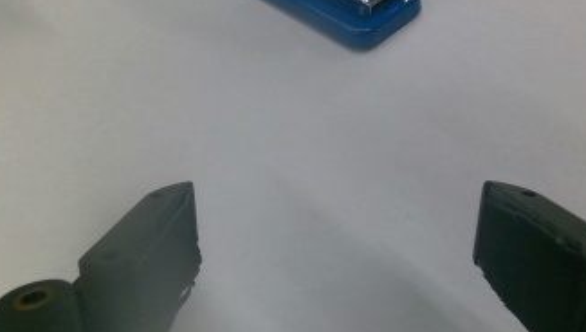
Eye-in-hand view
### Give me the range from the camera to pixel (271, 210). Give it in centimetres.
15.1 centimetres.

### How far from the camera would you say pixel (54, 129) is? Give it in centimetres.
That's 18.6 centimetres.

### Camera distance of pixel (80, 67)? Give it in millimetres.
Maybe 208 millimetres.

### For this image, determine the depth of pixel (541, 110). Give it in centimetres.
That's 16.2 centimetres.

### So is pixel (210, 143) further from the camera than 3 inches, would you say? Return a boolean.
true

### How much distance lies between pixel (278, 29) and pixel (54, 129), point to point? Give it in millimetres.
It's about 119 millimetres.

